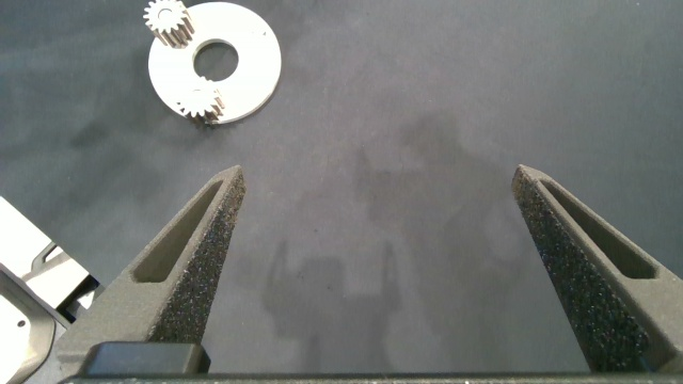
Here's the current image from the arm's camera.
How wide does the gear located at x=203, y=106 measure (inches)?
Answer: 1.5 inches
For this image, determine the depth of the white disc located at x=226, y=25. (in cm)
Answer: 37.4 centimetres
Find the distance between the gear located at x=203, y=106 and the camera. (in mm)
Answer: 349 millimetres
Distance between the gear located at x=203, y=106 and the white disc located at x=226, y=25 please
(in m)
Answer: 0.099 metres
